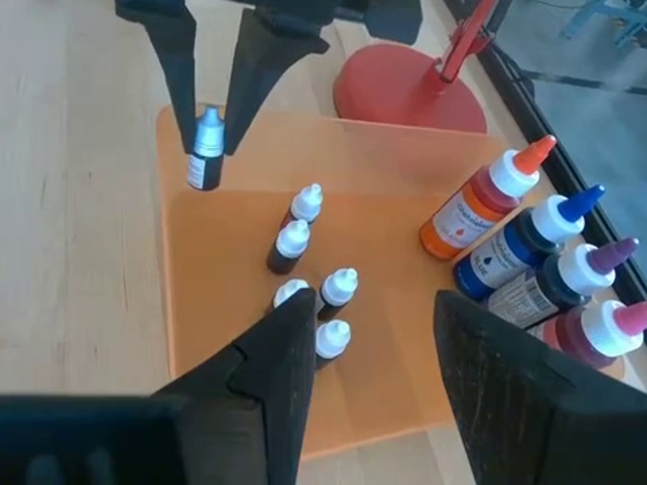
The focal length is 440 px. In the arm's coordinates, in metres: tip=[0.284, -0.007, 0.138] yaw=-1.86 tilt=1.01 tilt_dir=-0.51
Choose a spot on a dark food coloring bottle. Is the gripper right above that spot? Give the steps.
Dark food coloring bottle: pixel (553, 288)
Spot straight below the gripper: (257, 436)
Gap right in the image ≈ 0.162 m
Gap up in the image ≈ 0.083 m
Image right, in the arm's axes = (cos(yaw), sin(yaw)) = (cos(-1.86), sin(-1.86)) = (-0.285, -0.958)
Image up, in the arm's axes = (-sin(yaw), cos(yaw)) = (0.958, -0.285)
Move = gap right * image right + gap up * image up = 0.162 * (-0.285, -0.958) + 0.083 * (0.958, -0.285) = (0.033, -0.179) m
Target = tip + move = (0.284, -0.007) + (0.033, -0.179) = (0.317, -0.186) m
Distance to move = sqrt(0.033^2 + (-0.179)^2) = 0.182 m
Lined up (within 0.02 m)? 0.182 >= 0.02, so no
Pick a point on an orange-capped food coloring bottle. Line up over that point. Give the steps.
Orange-capped food coloring bottle: pixel (487, 197)
Spot straight below the gripper: (257, 436)
Gap right in the image ≈ 0.127 m
Gap up in the image ≈ 0.145 m
Image right, in the arm's axes = (cos(yaw), sin(yaw)) = (cos(-1.86), sin(-1.86)) = (-0.285, -0.958)
Image up, in the arm's axes = (-sin(yaw), cos(yaw)) = (0.958, -0.285)
Move = gap right * image right + gap up * image up = 0.127 * (-0.285, -0.958) + 0.145 * (0.958, -0.285) = (0.103, -0.163) m
Target = tip + move = (0.284, -0.007) + (0.103, -0.163) = (0.387, -0.170) m
Distance to move = sqrt(0.103^2 + (-0.163)^2) = 0.193 m
Lined up before moving (within 0.02 m)? 0.193 >= 0.02, so no
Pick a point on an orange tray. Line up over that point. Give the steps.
Orange tray: pixel (388, 169)
Spot straight below the gripper: (257, 436)
Gap right in the image ≈ 0.075 m
Gap up in the image ≈ 0.187 m
Image right, in the arm's axes = (cos(yaw), sin(yaw)) = (cos(-1.86), sin(-1.86)) = (-0.285, -0.958)
Image up, in the arm's axes = (-sin(yaw), cos(yaw)) = (0.958, -0.285)
Move = gap right * image right + gap up * image up = 0.075 * (-0.285, -0.958) + 0.187 * (0.958, -0.285) = (0.158, -0.125) m
Target = tip + move = (0.284, -0.007) + (0.158, -0.125) = (0.442, -0.132) m
Distance to move = sqrt(0.158^2 + (-0.125)^2) = 0.201 m
Lined up before moving (within 0.02 m)? 0.201 >= 0.02, so no
